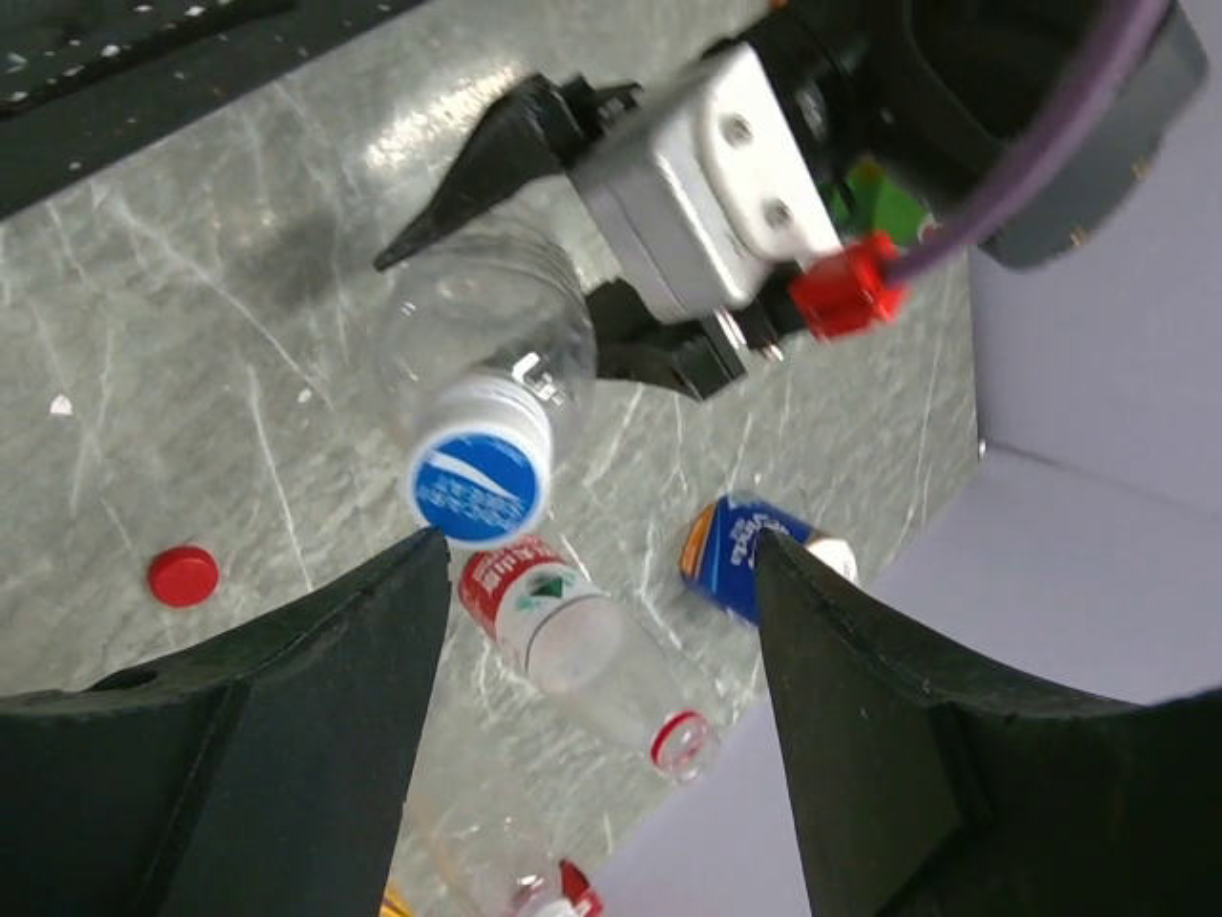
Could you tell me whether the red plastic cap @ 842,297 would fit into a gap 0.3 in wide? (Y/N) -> N
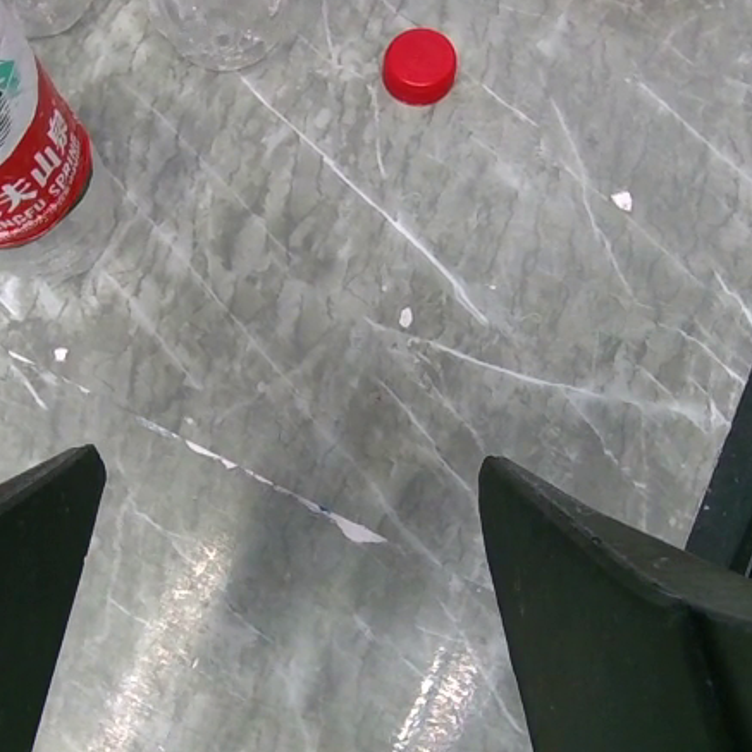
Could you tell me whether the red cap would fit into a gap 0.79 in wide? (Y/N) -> N
